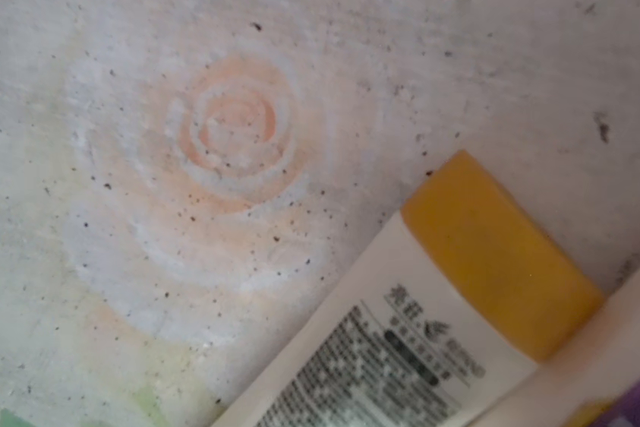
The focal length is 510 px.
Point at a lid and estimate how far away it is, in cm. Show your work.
Position in the image: (498, 257)
Edge pixels: (461, 293), (535, 223)
Span in the image = sqrt((535 - 461)**2 + (293 - 223)**2) = 102 px
True span ~ 1.9 cm
Depth = focal length * true span / span in the image = 510 * 1.9 / 102 = 9.5 cm
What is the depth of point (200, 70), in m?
0.131
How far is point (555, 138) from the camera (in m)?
0.115
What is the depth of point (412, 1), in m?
0.117
